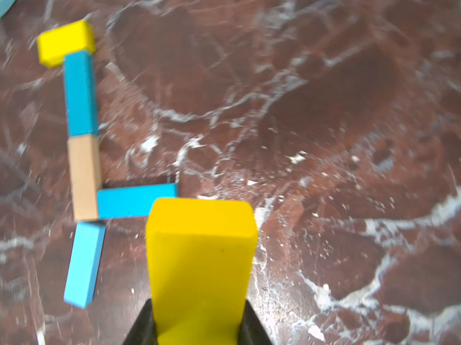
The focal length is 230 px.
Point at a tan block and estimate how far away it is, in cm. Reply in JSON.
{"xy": [82, 145], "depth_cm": 26.2}
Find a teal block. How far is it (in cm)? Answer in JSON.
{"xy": [89, 234], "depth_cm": 25.9}
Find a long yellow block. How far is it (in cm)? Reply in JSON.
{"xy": [201, 235], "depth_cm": 6.4}
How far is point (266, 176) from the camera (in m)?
0.237
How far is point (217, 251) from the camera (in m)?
0.066
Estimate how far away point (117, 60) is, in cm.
27.0
